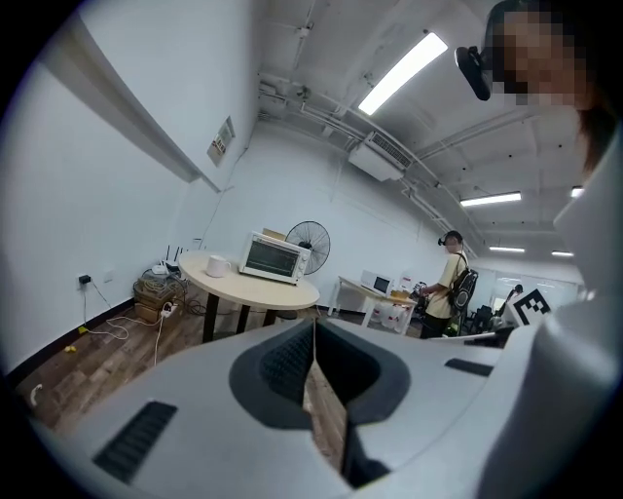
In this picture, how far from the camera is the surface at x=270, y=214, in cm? approximately 225.3 cm
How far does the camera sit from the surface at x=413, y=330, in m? approximately 2.455 m
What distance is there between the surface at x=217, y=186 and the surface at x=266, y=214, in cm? approximately 83.0 cm
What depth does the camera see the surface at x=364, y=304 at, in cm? approximately 293.7 cm
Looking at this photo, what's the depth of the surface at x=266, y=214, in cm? approximately 223.7 cm
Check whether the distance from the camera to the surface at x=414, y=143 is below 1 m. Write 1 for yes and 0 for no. 0
